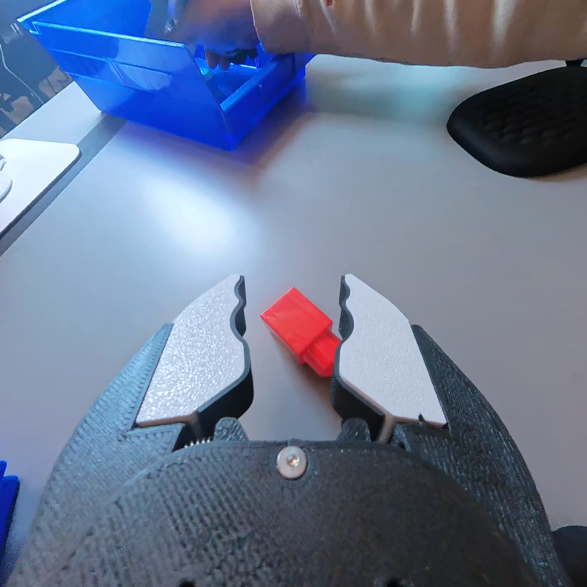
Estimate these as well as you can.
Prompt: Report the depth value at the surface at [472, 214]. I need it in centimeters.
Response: about 22.4 cm

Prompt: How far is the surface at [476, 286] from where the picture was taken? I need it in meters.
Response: about 0.192 m

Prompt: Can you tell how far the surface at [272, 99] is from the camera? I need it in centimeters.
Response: about 31.1 cm

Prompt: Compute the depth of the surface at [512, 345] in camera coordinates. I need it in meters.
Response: about 0.170 m

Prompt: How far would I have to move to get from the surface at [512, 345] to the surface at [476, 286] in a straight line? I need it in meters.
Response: about 0.048 m

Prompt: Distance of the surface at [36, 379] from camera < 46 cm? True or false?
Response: true

